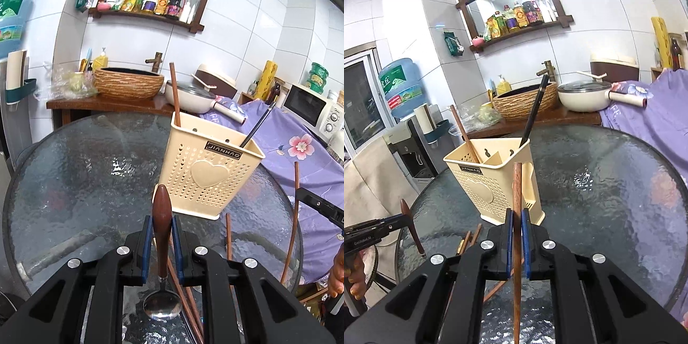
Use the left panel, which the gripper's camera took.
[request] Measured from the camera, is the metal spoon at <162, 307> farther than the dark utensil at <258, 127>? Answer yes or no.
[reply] no
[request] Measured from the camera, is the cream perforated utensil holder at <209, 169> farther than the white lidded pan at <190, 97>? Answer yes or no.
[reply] no
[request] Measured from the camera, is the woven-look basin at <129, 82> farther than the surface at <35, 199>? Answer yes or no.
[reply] yes
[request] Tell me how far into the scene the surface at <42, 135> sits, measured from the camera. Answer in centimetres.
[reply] 71.0 cm
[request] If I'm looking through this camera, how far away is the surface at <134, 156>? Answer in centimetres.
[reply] 39.5 cm
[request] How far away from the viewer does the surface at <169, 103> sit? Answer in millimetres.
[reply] 869 mm
